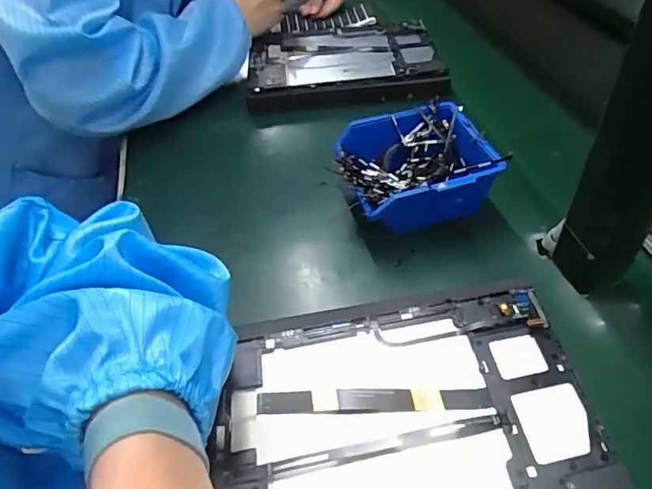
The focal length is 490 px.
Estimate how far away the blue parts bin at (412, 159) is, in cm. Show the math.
Edge pixels: (347, 196), (511, 155)
Physical size ≈ 15.6 cm
Apparent size = √((511 - 347)² + (196 - 155)²) = 169 px
Distance from the camera = focal length × physical size / apparent size = 490 × 15.6 / 169 = 45.2 cm
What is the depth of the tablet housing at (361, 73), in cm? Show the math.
Edge pixels: (246, 89), (448, 69)
Physical size ≈ 26.5 cm
Apparent size = √((448 - 246)² + (89 - 69)²) = 203 px
Distance from the camera = focal length × physical size / apparent size = 490 × 26.5 / 203 = 64.0 cm
